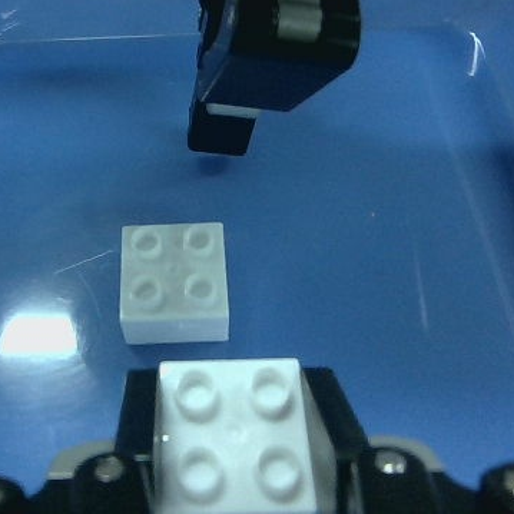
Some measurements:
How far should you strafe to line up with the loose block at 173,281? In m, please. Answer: Left by 0.014m.
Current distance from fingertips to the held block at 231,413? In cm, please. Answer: Approximately 2.3cm.
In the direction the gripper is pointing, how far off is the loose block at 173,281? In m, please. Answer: Approximately 0.040m.
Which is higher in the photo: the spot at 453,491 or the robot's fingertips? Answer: The robot's fingertips.
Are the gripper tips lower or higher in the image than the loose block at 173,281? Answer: Lower.
